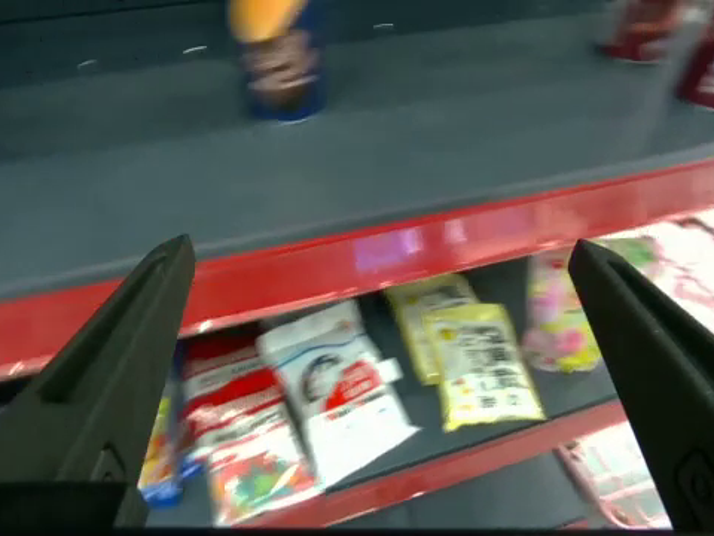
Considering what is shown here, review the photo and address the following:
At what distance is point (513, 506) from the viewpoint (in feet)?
3.089

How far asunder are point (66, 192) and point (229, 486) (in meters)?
0.395

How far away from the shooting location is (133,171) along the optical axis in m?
0.341

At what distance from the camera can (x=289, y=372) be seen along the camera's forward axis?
639 millimetres

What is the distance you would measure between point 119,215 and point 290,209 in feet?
0.353

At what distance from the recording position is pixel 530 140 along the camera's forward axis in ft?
1.198

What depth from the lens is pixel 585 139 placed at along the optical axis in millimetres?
366

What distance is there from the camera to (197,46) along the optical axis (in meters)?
0.477

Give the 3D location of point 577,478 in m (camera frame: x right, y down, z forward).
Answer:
(0.437, 0.417, 0.965)

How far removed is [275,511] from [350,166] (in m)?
0.431

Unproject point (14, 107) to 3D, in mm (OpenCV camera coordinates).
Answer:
(-297, -139, 419)

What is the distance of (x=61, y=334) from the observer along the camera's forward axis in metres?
0.262

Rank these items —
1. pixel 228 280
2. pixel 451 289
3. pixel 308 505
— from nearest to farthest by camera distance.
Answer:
pixel 228 280 → pixel 308 505 → pixel 451 289

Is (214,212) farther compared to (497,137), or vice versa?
(497,137)

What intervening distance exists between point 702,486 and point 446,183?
258 millimetres

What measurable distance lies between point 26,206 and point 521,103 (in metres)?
0.378

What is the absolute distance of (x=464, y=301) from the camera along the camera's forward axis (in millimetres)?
763

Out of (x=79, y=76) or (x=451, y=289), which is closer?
(x=79, y=76)

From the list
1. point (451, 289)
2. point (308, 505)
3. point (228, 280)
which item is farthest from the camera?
point (451, 289)

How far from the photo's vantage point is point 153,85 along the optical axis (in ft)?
1.465

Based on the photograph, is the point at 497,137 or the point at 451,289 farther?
the point at 451,289

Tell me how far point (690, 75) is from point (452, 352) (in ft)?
1.374

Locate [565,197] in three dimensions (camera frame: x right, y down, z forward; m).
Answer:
(0.138, -0.046, 0.326)
